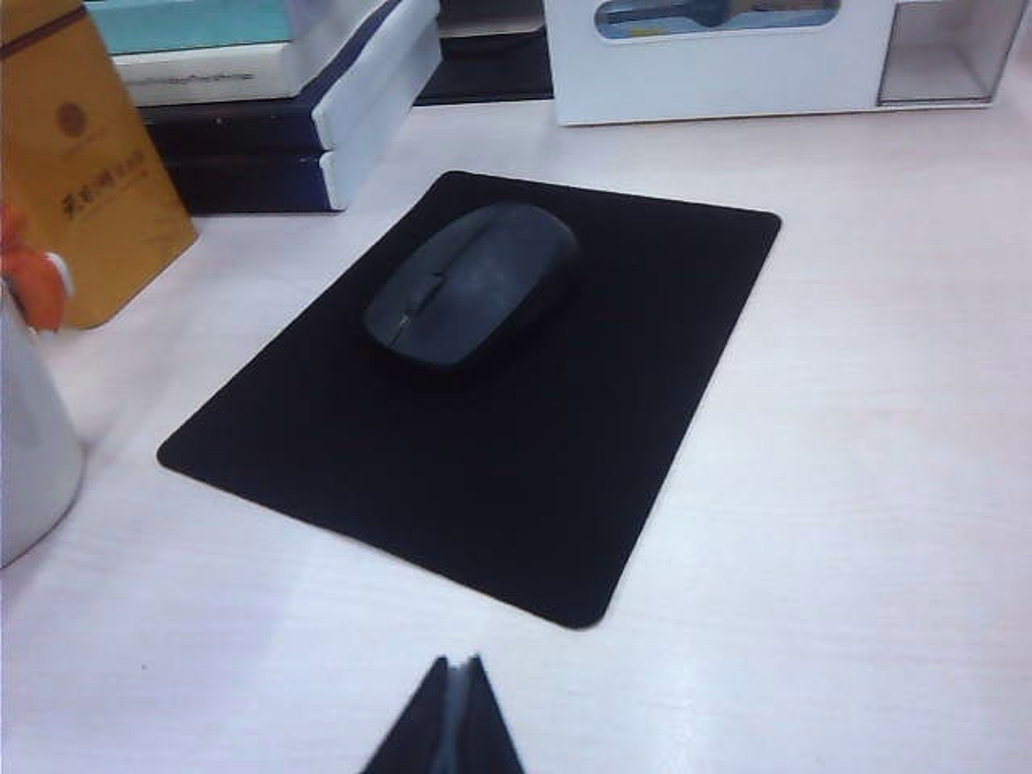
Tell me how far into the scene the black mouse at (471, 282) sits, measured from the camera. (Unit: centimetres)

Approx. 28.3 cm.

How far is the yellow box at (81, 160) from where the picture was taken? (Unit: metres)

Approx. 0.320 m.

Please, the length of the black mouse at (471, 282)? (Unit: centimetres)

Approx. 9.0 cm.

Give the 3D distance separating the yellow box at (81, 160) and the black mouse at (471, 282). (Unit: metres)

Approx. 0.185 m.

